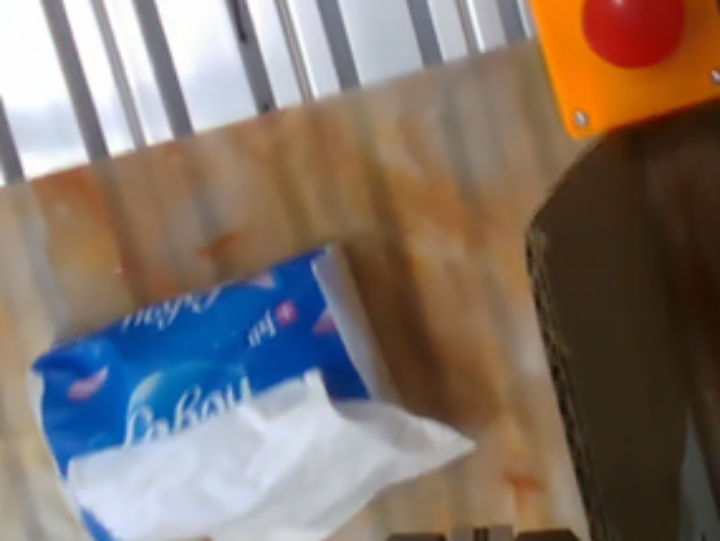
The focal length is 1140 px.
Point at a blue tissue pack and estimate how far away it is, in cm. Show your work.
Position in the image: (137, 380)
Endpoints: (38, 402), (337, 325)
Apparent span = sqrt((337 - 38)^2 + (402 - 325)^2) = 309 px
Physical span: about 13.5 cm
Distance from the camera = focal length * physical span / apparent span = 1140 * 13.5 / 309 = 49.8 cm
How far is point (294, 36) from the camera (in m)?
0.520
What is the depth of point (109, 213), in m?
0.527
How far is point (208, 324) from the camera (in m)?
0.494
